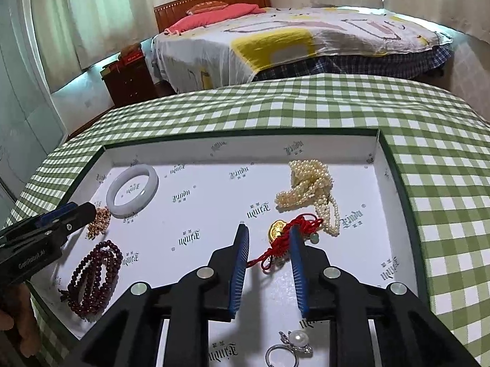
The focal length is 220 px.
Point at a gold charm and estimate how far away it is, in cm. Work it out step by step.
Pixel: (280, 229)
Edge pixels: (268, 241), (281, 219)
Span in pixels = sqrt((281 - 268)^2 + (241 - 219)^2) = 26 px
Physical span: about 1.8 cm
Distance from the camera = focal length * physical span / span in pixels = 220 * 1.8 / 26 = 15.2 cm
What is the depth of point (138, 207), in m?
0.190
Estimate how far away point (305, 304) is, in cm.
6.2
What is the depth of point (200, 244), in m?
0.157
